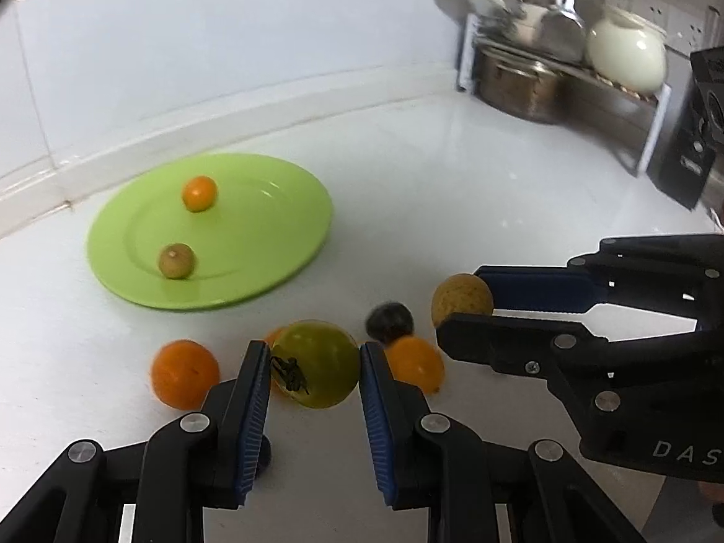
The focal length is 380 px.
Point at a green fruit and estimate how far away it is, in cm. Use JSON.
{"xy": [313, 359], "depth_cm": 10.8}
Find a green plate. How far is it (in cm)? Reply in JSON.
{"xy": [268, 222], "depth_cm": 32.5}
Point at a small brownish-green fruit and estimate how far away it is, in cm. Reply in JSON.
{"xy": [175, 263], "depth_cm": 25.8}
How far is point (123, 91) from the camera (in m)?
0.352
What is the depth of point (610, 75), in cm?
41.6
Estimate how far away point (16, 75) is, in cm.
26.3
